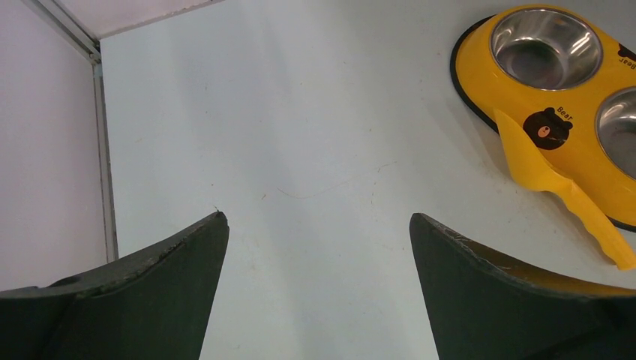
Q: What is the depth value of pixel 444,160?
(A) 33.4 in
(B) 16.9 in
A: B
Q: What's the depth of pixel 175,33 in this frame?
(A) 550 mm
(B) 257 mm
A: A
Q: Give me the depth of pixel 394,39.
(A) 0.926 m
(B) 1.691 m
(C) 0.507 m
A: C
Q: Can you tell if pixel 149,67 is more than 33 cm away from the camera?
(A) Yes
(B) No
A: A
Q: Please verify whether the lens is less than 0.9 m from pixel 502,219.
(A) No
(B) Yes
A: B
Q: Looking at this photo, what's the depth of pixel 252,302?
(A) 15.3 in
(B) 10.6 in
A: A
